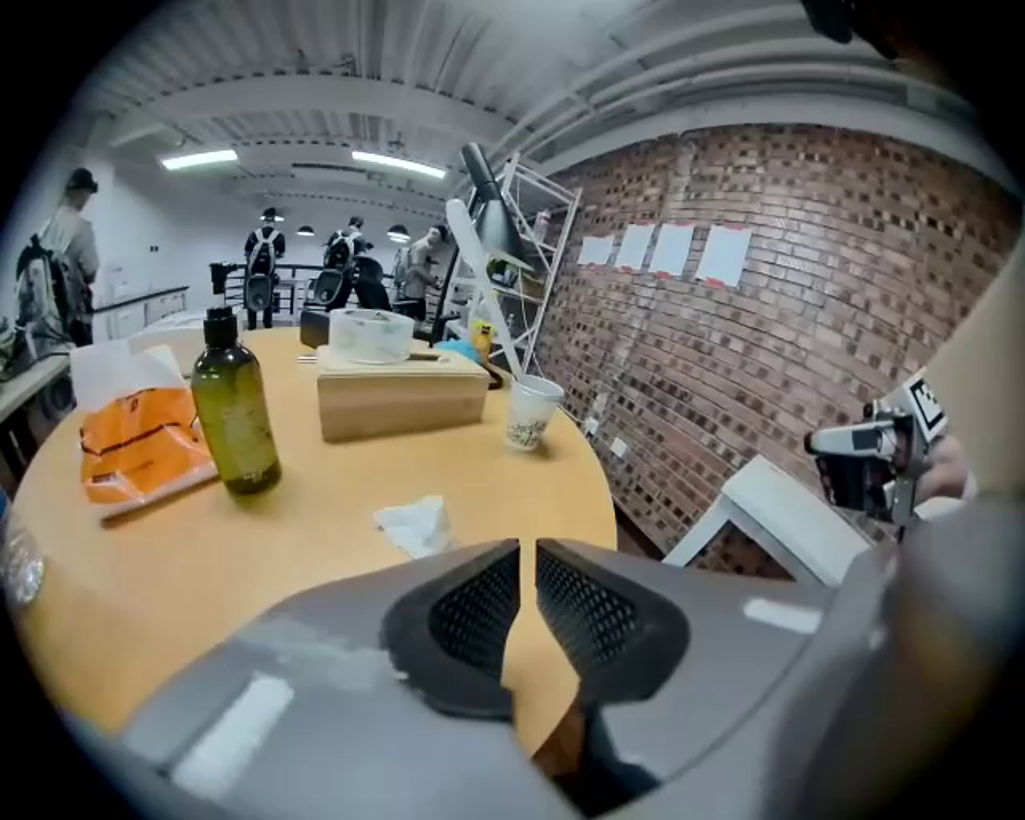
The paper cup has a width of 6.2 cm.
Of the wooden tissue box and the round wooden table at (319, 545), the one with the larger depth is the wooden tissue box.
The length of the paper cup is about 11.0 cm.
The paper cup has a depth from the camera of 32.2 cm.
